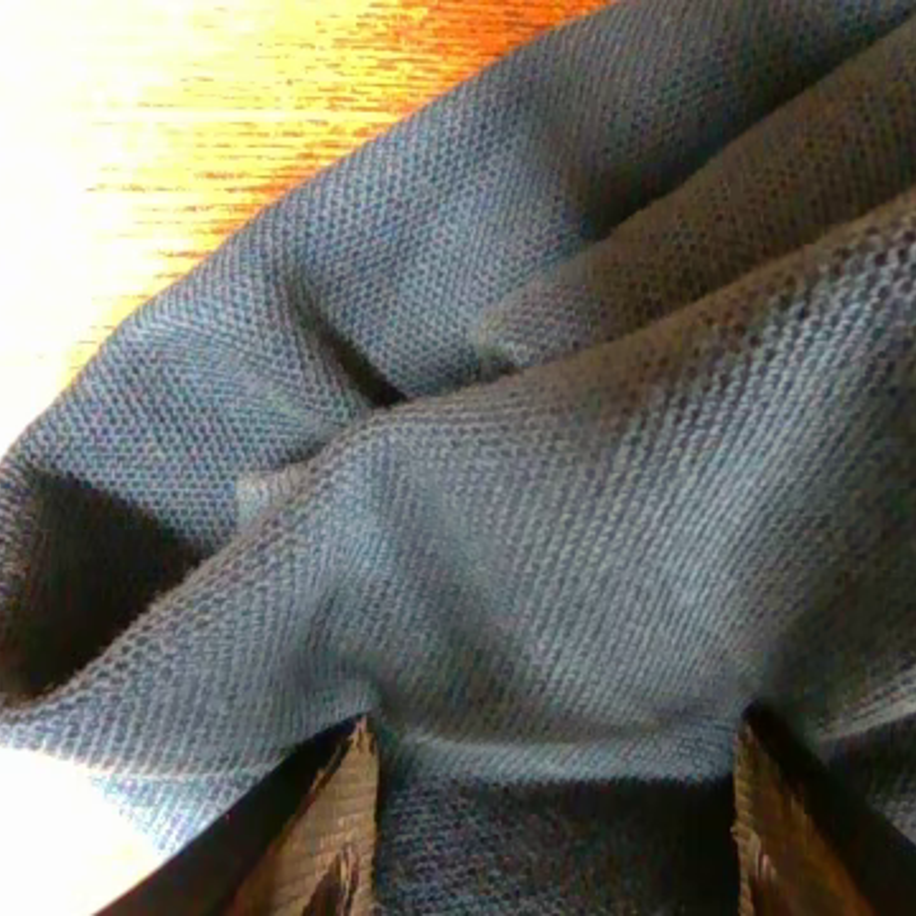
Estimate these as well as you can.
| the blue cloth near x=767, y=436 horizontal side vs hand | right |
